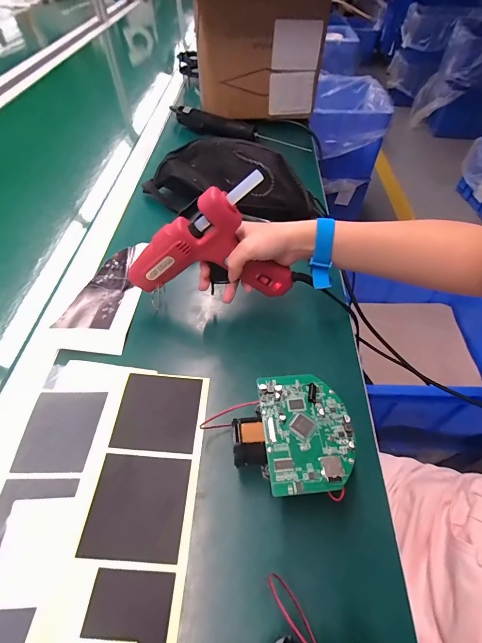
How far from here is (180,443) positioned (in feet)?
1.033

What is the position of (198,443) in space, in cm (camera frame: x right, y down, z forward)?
(-4.1, 11.7, 31.5)

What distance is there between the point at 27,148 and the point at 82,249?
0.462m

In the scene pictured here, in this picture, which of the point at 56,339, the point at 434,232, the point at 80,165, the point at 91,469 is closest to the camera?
the point at 91,469

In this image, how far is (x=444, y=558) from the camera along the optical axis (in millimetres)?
343

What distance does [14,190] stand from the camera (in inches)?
25.96

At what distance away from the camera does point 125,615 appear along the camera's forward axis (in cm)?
23.6

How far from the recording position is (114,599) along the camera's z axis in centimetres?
24.1

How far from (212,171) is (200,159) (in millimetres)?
31

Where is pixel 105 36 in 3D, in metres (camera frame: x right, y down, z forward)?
(-0.675, -1.424, 1.637)

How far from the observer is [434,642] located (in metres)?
0.321

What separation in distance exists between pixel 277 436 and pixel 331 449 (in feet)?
0.138

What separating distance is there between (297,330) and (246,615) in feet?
0.985

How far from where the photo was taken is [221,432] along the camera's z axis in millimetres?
326

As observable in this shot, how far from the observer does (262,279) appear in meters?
0.378

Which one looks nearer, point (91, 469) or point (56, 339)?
point (91, 469)

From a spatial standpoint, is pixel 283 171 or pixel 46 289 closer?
pixel 46 289

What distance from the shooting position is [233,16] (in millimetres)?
612

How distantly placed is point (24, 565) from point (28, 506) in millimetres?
42

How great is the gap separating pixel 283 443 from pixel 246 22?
763 mm

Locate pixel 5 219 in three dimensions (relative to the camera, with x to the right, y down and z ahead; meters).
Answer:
(-0.416, -0.179, 0.578)

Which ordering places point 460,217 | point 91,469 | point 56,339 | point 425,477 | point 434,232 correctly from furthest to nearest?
point 460,217 > point 425,477 > point 56,339 > point 434,232 > point 91,469
